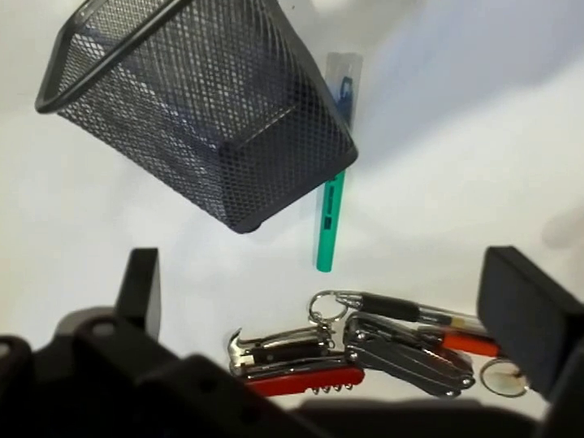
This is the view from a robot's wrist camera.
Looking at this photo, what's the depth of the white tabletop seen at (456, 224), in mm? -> 368 millimeters
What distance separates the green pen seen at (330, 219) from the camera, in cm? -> 35.1 centimeters
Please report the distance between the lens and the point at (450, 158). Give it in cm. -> 34.4 centimeters
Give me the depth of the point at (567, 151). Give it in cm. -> 34.8 centimeters
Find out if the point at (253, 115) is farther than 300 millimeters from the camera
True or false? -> false
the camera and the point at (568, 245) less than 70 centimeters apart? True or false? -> true
